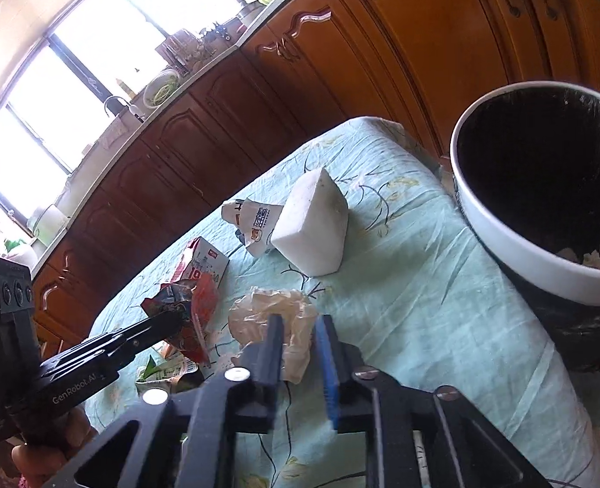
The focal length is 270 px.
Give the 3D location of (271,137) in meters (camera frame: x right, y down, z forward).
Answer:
(-0.158, -0.603, 1.438)

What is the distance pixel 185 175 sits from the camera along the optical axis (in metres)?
1.347

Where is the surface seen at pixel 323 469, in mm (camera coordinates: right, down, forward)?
(13, 116, 103)

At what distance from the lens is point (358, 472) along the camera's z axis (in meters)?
0.100

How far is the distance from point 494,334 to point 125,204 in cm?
159.6

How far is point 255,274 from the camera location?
0.262m

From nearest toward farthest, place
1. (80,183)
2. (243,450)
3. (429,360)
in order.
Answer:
(429,360)
(243,450)
(80,183)

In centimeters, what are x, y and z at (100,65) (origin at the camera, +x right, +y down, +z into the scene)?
(-148.9, -137.3, 127.5)

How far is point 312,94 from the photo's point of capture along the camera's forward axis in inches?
41.42

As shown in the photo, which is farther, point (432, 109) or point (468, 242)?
point (432, 109)

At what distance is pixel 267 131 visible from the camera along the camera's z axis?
4.634ft

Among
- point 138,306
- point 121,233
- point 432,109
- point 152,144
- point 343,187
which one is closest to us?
point 343,187

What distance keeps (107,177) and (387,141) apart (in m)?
1.454

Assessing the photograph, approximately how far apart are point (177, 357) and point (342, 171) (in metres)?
0.249

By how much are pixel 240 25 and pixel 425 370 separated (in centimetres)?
190.5

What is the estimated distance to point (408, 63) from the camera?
0.517m

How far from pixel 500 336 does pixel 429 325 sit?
43mm

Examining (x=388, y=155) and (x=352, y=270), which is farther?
(x=388, y=155)

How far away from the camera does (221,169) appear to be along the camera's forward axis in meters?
1.414

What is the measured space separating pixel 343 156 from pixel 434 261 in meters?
0.185

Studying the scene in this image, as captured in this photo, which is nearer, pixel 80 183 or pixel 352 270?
pixel 352 270

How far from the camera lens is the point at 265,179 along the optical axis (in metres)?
0.393

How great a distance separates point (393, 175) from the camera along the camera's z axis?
0.733ft
